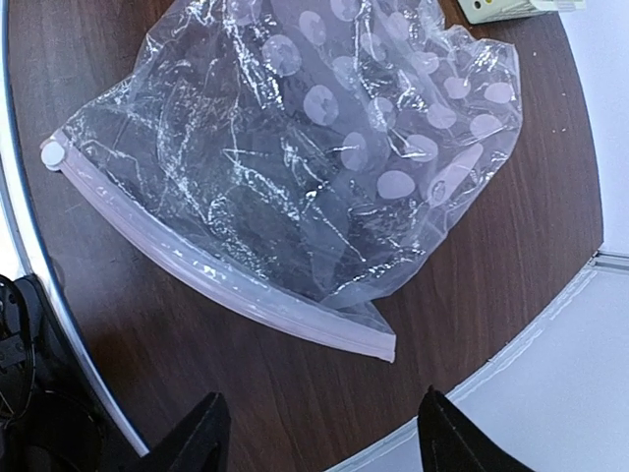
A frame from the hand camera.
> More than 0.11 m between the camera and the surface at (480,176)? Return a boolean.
true
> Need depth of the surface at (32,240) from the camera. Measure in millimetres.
152 mm or so.
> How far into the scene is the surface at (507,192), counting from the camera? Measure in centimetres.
The camera is 31.0 cm from the surface at (507,192).
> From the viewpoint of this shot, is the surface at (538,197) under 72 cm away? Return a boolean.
true
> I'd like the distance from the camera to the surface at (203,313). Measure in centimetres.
I'd estimate 20.1 cm.
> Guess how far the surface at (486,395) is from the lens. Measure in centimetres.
The camera is 30.9 cm from the surface at (486,395).
